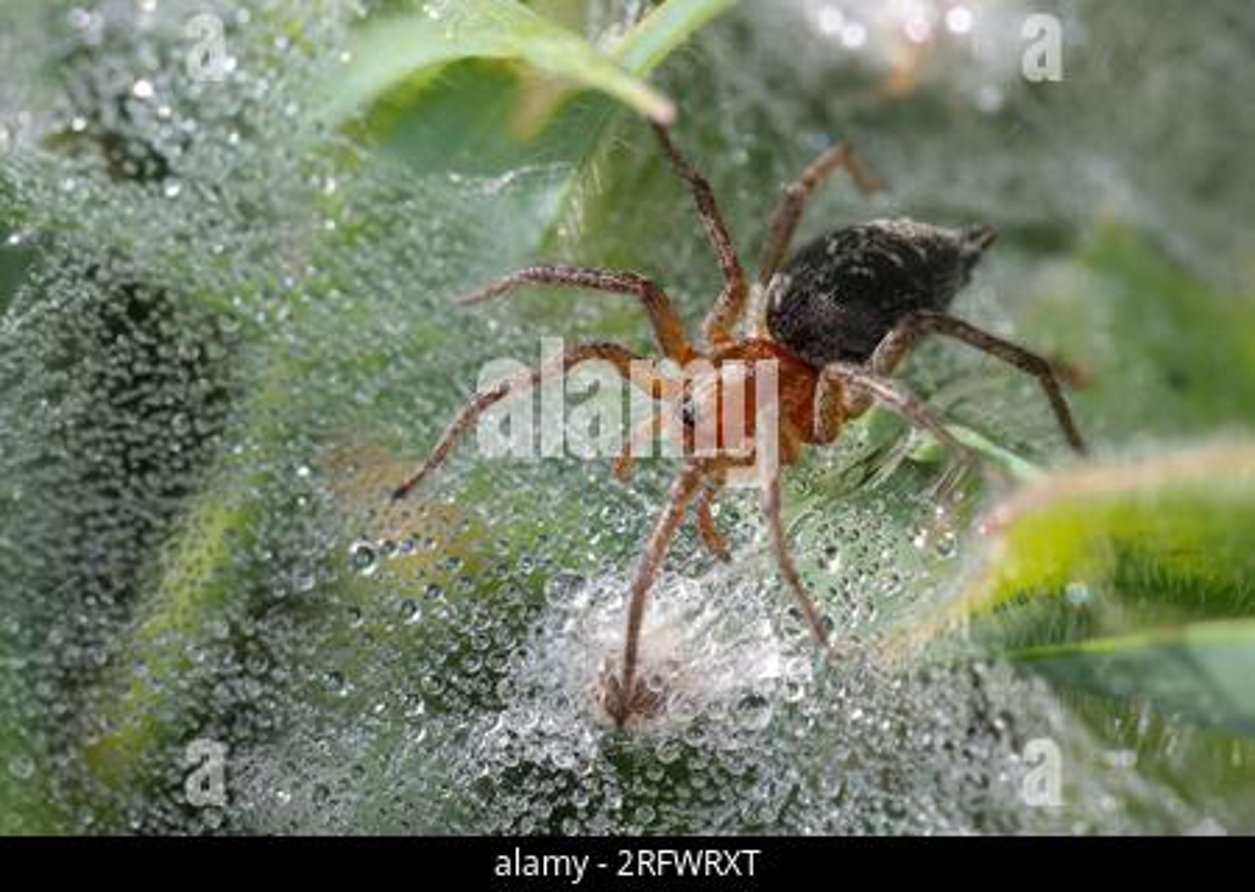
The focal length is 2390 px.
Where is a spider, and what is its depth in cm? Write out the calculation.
Pixel: (812, 355)
Edges: (394, 494), (985, 227)
Span in the image = √((985 - 394)² + (494 - 227)²) = 649 px
True span ≈ 2.0 cm
Distance = focal length × true span / span in the image = 2390 × 2.0 / 649 = 7.4 cm
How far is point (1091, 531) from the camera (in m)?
0.053
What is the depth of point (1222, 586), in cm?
5.5
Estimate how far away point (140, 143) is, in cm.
7.1
